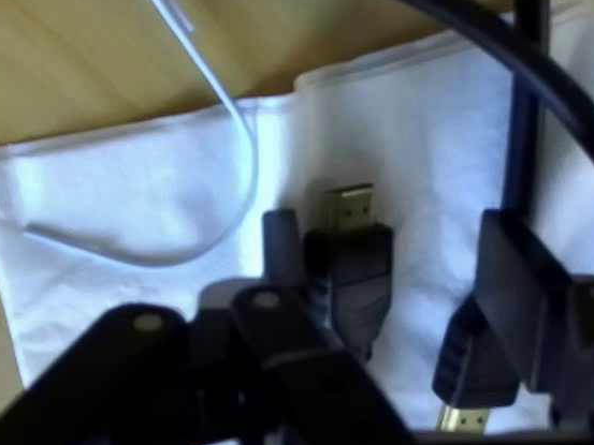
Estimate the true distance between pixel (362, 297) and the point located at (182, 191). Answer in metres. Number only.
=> 0.046
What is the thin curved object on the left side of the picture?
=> A thin white wire or cord
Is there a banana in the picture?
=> No, there isn't.
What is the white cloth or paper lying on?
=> It is lying on a light brown wooden-looking surface.
